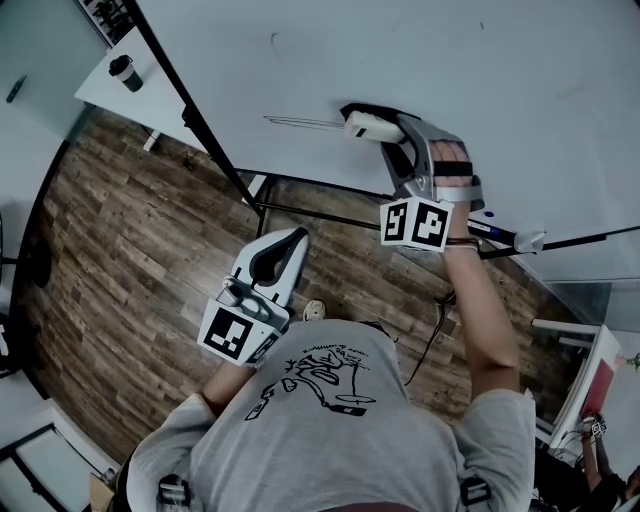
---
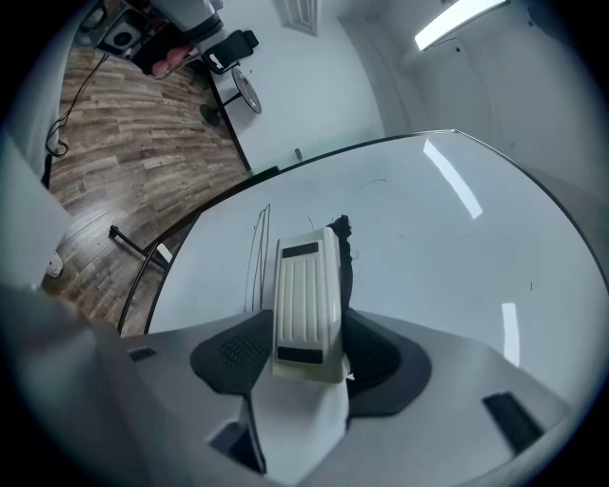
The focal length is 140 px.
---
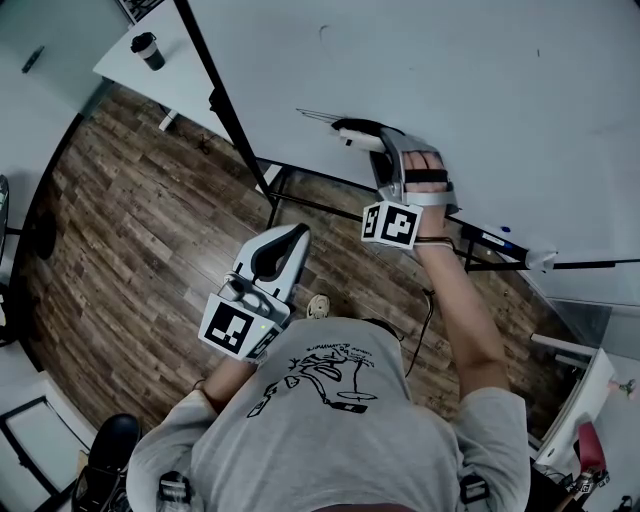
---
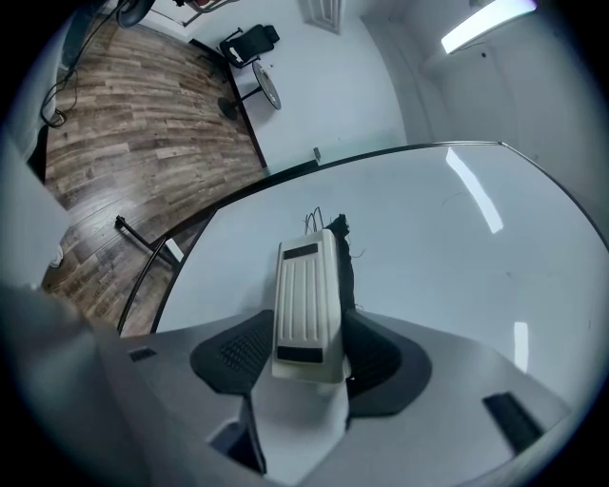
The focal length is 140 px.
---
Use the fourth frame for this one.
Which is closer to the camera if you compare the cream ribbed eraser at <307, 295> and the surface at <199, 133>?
The cream ribbed eraser at <307, 295>.

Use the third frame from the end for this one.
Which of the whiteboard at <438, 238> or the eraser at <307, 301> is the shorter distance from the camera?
The eraser.

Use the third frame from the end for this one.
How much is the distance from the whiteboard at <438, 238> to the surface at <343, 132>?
253.9 cm.

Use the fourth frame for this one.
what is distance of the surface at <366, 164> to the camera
24.9 cm.

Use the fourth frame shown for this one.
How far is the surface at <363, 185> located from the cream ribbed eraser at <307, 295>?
19.0 cm.

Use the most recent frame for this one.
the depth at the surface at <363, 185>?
20.7 cm.

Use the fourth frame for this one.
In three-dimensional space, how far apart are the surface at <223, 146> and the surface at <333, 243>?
206.8 cm.

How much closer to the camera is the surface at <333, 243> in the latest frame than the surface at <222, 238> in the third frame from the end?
15.6 cm.

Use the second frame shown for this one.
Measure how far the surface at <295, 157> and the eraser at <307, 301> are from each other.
255.1 cm.

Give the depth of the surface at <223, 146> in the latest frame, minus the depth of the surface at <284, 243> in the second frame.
132.2 cm.

